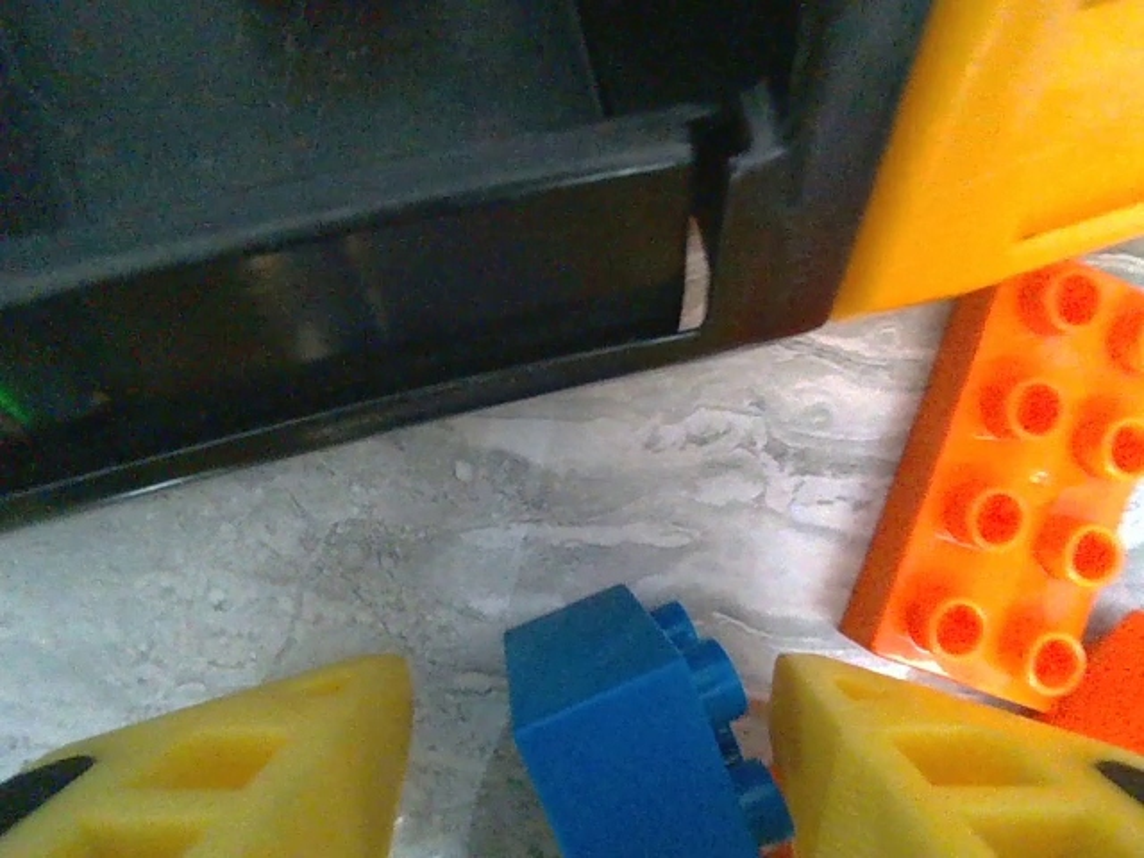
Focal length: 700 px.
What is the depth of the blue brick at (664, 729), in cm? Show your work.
Real size ≈ 2.5 cm
Edge pixels: (530, 777), (744, 701)
Apparent size = sqrt((744 - 530)^2 + (777 - 701)^2) = 227 px
Distance from the camera = focal length * real size / apparent size = 700 * 2.5 / 227 = 7.7 cm
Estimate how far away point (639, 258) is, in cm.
6.2
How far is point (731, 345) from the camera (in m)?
0.071
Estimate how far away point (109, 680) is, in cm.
9.4
